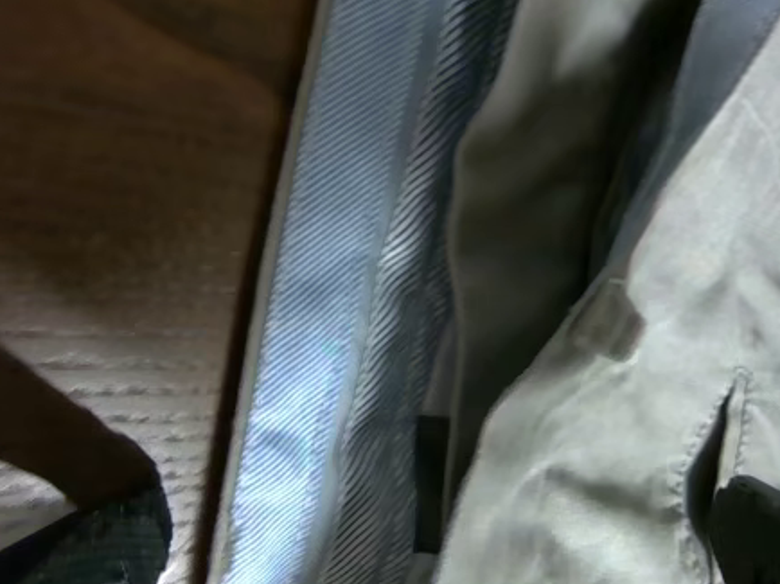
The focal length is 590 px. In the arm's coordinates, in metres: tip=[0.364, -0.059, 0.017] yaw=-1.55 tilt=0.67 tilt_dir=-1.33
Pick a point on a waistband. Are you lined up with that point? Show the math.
Waistband: at (338, 340)
Where the gripper would land if lowered straight down: (436, 510)
Offset right in the picture ≈ -0.005 m
Offset up in the picture ≈ 0.023 m
Picture right, in the arm's axes = (cos(yaw), sin(yaw)) = (cos(-1.55), sin(-1.55)) = (0.021, -1.000)
Picture up, in the arm's axes = (-sin(yaw), cos(yaw)) = (1.000, 0.021)
Move = offset right × picture right + offset up × picture up = -0.005 × (0.021, -1.000) + 0.023 × (1.000, 0.021) = (0.023, 0.005) m
Target = tip + move = (0.364, -0.059) + (0.023, 0.005) = (0.387, -0.054) m
Length of the move = √(0.023² + 0.005²) = 0.024 m
Lined up (within 0.02 m)? 0.024 ≥ 0.02, so no
